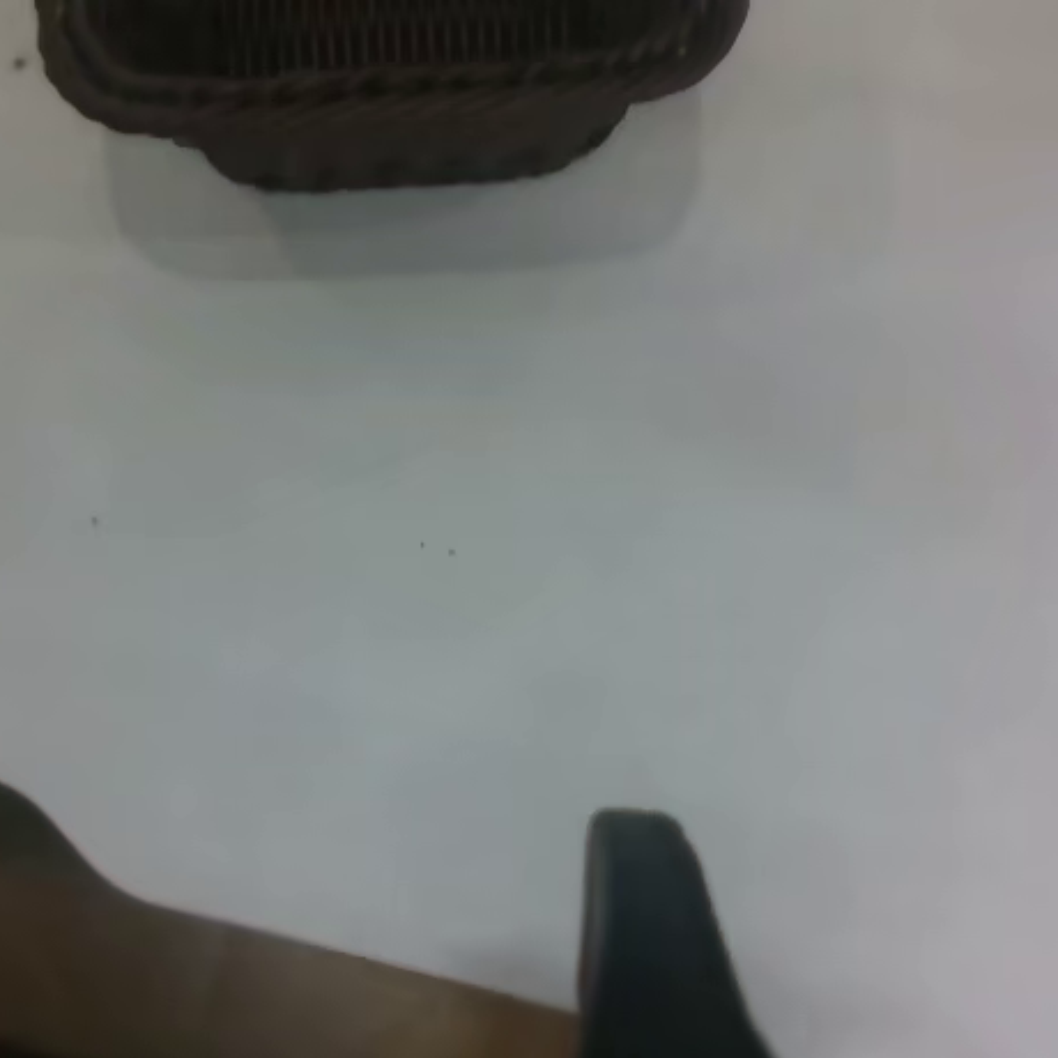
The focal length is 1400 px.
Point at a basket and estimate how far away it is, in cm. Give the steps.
Location: (302, 93)
Endpoints: (63, 95), (663, 95)
Apparent size = 663 − 63 = 600 px
Physical size ≈ 16.4 cm
Depth = focal length × physical size / apparent size = 1400 × 16.4 / 600 = 38.3 cm
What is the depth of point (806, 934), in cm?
42.1
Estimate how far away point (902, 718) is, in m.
0.435
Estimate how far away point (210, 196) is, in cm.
48.8
